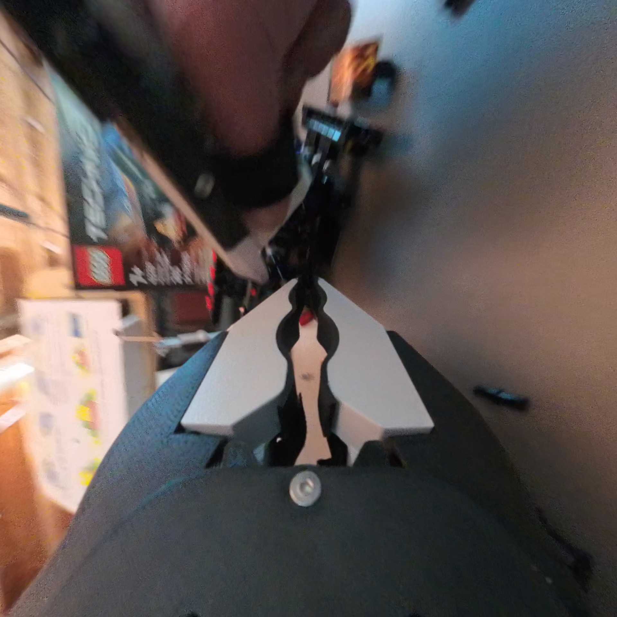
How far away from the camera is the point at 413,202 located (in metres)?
0.126

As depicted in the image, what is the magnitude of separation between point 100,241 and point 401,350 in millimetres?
243

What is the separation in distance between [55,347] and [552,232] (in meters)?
0.475

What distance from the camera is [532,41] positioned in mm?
79

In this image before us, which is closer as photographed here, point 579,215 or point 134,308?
point 579,215

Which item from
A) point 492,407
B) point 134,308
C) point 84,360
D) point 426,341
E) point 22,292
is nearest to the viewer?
point 492,407

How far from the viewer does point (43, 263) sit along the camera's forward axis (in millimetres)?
4410

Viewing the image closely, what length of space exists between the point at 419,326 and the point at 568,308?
2.24 inches

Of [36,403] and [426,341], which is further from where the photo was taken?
[36,403]

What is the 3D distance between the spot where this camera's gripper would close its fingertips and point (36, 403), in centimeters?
46.0

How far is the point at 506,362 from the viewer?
0.093 meters

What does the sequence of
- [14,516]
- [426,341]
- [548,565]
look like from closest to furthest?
[548,565], [426,341], [14,516]

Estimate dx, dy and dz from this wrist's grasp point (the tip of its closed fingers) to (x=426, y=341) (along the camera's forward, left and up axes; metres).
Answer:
(-0.027, -0.057, -0.031)

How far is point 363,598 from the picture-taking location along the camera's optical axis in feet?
0.123

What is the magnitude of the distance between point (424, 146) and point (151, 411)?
0.146 metres

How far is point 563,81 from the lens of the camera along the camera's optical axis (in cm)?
7.3

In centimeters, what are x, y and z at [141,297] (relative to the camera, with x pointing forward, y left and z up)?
(28.1, 18.1, 1.2)

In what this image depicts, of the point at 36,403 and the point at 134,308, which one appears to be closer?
the point at 134,308

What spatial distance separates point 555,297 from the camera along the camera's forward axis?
0.079m

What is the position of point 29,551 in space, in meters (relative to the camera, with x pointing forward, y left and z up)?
(3.664, 3.946, -3.437)

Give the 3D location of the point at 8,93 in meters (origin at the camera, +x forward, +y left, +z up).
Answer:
(3.820, 4.426, 3.165)

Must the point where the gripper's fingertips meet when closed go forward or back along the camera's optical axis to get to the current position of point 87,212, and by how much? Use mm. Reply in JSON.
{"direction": "forward", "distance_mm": 52}

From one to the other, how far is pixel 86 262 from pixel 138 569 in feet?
0.776

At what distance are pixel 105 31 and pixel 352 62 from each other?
5.09 inches

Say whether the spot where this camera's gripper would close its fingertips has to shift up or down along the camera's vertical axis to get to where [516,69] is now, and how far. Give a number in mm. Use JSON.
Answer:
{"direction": "up", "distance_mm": 61}

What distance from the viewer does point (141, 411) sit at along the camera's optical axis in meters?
0.067

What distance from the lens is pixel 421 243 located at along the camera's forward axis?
0.123m
